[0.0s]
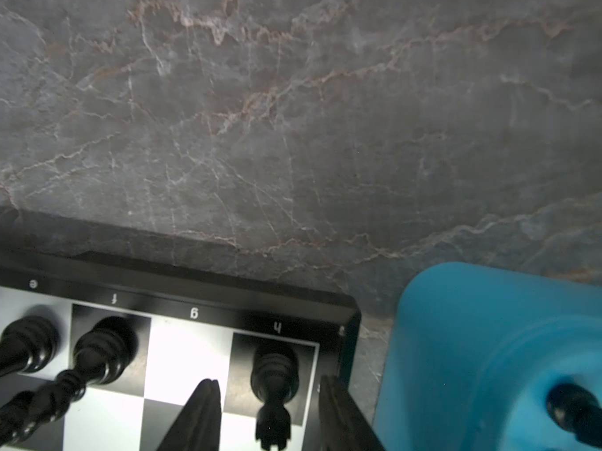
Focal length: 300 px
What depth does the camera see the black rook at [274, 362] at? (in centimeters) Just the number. 10.7
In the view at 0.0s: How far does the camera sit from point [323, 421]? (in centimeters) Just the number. 9.4
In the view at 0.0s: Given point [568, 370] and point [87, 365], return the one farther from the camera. point [568, 370]
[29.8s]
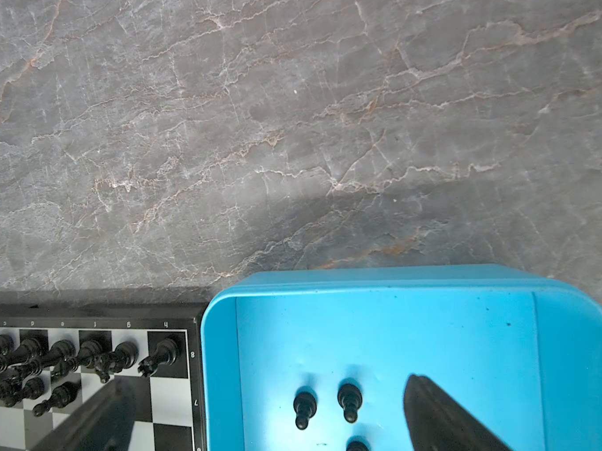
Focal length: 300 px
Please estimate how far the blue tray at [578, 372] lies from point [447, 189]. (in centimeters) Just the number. 10.1
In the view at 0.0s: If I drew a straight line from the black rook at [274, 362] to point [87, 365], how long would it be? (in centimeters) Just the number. 6.5
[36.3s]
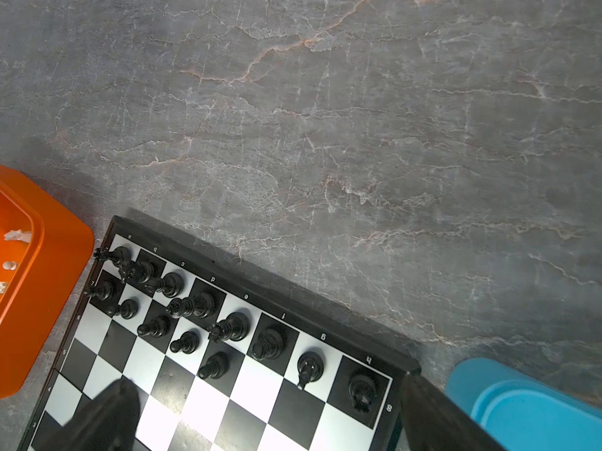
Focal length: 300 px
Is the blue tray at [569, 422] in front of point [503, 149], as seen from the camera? yes
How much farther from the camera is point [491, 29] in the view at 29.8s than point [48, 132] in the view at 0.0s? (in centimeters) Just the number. 7.9
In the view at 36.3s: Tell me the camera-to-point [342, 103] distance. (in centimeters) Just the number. 25.6
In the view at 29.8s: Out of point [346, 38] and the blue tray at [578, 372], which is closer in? blue tray at [578, 372]
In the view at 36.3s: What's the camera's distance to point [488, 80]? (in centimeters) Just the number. 23.6
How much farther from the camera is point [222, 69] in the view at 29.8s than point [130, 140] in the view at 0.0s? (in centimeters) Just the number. 10.0
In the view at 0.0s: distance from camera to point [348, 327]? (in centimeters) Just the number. 11.3
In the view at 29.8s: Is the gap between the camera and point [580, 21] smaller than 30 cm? yes
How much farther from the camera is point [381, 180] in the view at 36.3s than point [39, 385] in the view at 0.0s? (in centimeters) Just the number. 13.1
